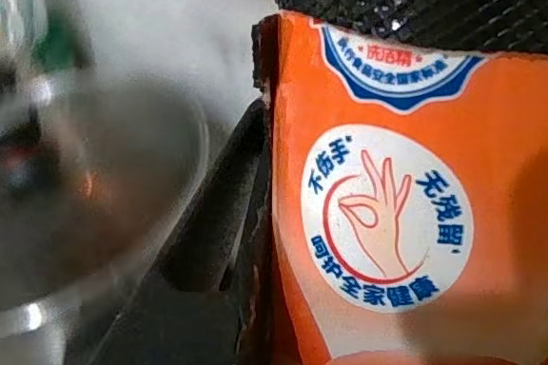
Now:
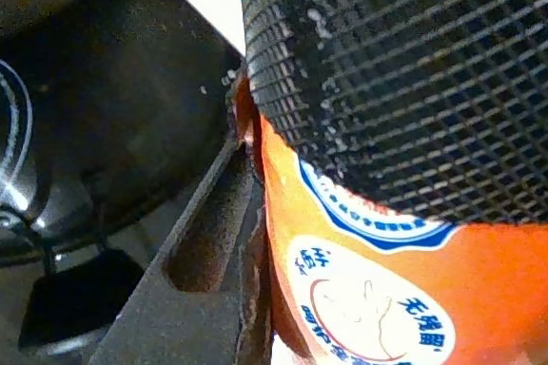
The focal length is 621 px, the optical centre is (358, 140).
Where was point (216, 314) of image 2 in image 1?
on the gripper
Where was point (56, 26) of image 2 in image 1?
hidden
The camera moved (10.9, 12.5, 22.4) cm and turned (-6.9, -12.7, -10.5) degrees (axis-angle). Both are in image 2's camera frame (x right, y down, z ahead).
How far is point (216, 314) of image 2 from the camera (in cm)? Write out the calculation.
In image 1: it moves with the camera, so can't triangulate
Depth ≈ 7.8 cm
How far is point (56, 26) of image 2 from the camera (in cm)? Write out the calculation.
In image 1: hidden, so can't triangulate
Depth ≈ 29.6 cm
